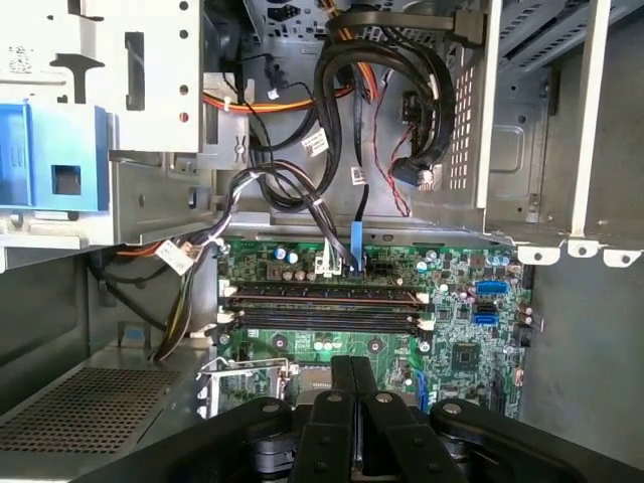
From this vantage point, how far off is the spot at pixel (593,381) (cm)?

~24.3 centimetres

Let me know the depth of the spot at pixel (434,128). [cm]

~21.5 centimetres

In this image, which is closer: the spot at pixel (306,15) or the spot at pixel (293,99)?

the spot at pixel (306,15)

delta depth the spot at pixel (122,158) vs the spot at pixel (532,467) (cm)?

~7.2 centimetres

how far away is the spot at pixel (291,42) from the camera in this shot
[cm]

~29.5 centimetres

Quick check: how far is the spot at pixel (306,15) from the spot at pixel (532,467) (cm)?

~26.9 centimetres

